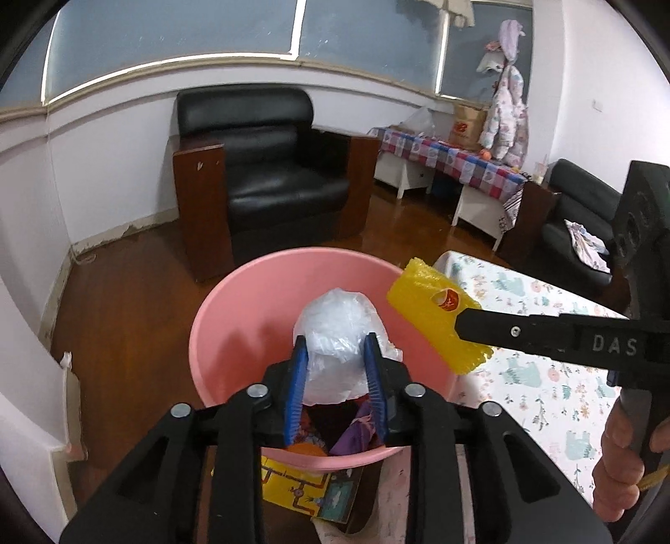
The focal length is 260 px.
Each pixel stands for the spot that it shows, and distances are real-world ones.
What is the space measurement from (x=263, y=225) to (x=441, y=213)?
144.2 cm

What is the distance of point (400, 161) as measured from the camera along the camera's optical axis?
1.839 meters

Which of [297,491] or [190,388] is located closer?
[297,491]

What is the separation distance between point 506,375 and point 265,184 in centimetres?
99.5

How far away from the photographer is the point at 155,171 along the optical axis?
3.766ft

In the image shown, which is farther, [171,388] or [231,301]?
[171,388]

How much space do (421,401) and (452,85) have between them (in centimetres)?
280.7

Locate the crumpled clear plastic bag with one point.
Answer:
(337,327)

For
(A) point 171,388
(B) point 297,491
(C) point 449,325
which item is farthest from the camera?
(A) point 171,388

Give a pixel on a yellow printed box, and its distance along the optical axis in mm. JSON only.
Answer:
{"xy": [302, 486], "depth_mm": 270}

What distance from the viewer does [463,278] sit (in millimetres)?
330

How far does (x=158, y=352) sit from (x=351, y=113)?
1.929 metres

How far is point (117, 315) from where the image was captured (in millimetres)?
746

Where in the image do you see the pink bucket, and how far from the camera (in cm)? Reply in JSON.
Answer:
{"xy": [218, 335], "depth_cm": 21.4}

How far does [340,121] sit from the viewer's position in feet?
5.527

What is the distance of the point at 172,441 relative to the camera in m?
0.050

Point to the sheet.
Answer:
[551, 397]

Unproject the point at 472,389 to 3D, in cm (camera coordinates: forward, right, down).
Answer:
(19.7, 12.4, 10.4)

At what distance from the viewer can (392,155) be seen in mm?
1873

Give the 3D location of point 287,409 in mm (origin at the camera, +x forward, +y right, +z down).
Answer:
(74, -16, 43)

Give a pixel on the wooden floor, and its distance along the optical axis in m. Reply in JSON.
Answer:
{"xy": [126, 301], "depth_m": 0.807}

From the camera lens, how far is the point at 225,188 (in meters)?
0.811
